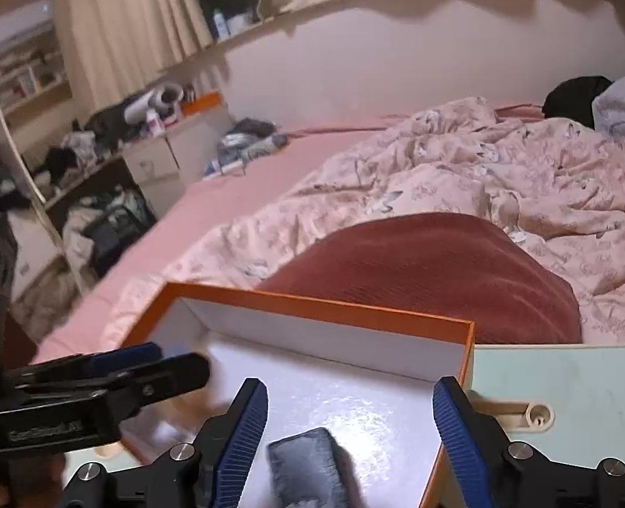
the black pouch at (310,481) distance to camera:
0.142 metres
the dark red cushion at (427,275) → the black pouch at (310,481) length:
0.181 metres
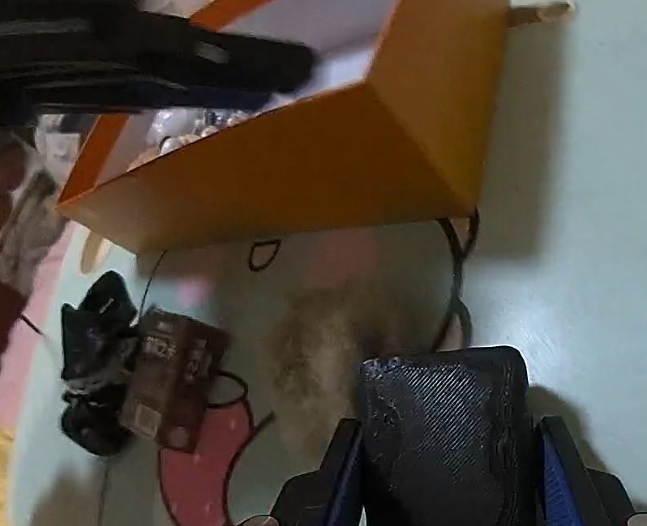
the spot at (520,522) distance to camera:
0.089 metres
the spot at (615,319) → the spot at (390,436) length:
0.069 metres
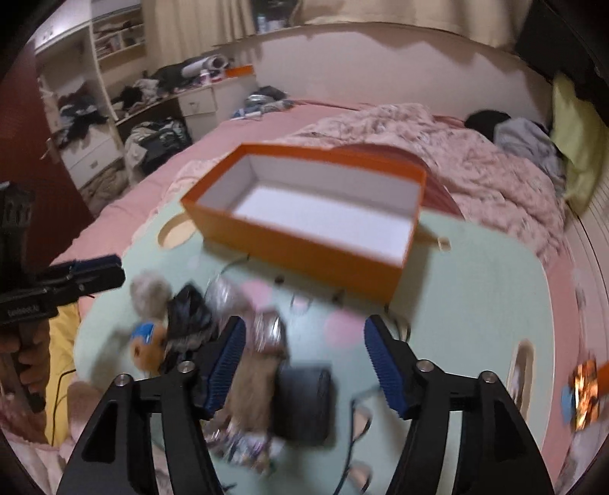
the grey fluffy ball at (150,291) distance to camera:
0.202 metres
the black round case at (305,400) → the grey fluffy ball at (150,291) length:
0.182 metres
